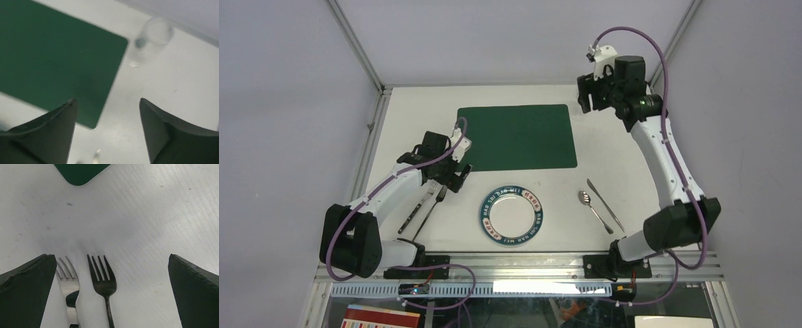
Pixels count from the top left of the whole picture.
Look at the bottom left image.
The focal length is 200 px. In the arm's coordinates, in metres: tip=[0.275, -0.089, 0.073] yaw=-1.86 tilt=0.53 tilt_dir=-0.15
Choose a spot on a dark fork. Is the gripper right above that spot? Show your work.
Dark fork: at (101, 277)
Going straight down, the gripper lands at: (116, 238)
Error right in the picture ≈ -0.017 m
Error up in the picture ≈ -0.046 m
Picture right, in the arm's axes = (cos(yaw), sin(yaw)) = (cos(-1.86), sin(-1.86)) = (-0.285, -0.958)
Picture up, in the arm's axes = (-sin(yaw), cos(yaw)) = (0.958, -0.285)
Move = error right * picture right + error up * picture up = -0.017 * (-0.285, -0.958) + (-0.046) * (0.958, -0.285) = (-0.039, 0.029) m
Target = tip + move = (0.275, -0.089) + (-0.039, 0.029) = (0.236, -0.060) m
Length of the move = sqrt((-0.039)^2 + 0.029^2) = 0.049 m
Lined up (within 0.02 m)? 0.049 >= 0.02, so no
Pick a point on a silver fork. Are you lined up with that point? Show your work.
Silver fork: at (69, 291)
Going straight down, the gripper lands at: (116, 238)
Error right in the picture ≈ -0.055 m
Error up in the picture ≈ -0.067 m
Picture right, in the arm's axes = (cos(yaw), sin(yaw)) = (cos(-1.86), sin(-1.86)) = (-0.285, -0.958)
Picture up, in the arm's axes = (-sin(yaw), cos(yaw)) = (0.958, -0.285)
Move = error right * picture right + error up * picture up = -0.055 * (-0.285, -0.958) + (-0.067) * (0.958, -0.285) = (-0.049, 0.072) m
Target = tip + move = (0.275, -0.089) + (-0.049, 0.072) = (0.226, -0.017) m
Length of the move = sqrt((-0.049)^2 + 0.072^2) = 0.087 m
Lined up (within 0.02 m)? 0.087 >= 0.02, so no
